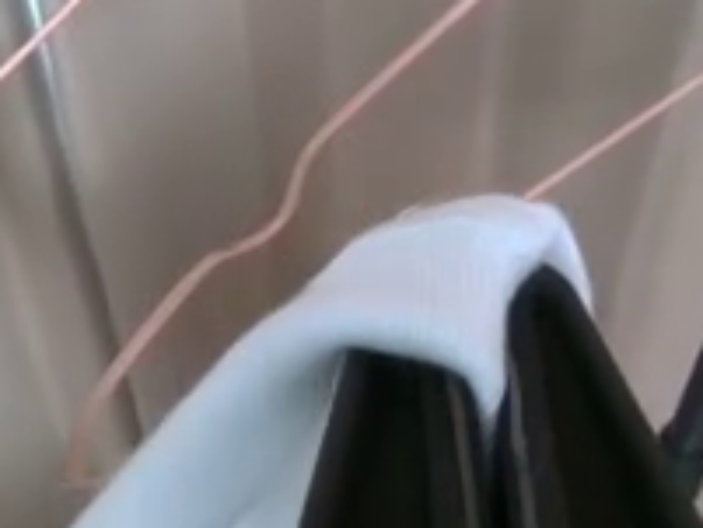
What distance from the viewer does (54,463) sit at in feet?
4.108

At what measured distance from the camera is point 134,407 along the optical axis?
1015mm

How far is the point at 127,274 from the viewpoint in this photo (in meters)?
0.856

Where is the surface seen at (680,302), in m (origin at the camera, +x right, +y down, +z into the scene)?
(0.226, 0.027, 0.776)

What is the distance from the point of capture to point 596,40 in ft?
2.104

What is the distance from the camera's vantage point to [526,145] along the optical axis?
2.399 feet

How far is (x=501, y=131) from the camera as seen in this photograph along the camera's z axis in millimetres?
732

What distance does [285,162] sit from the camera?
0.781m

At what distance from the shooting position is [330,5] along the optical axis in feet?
2.085

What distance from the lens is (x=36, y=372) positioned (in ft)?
3.692
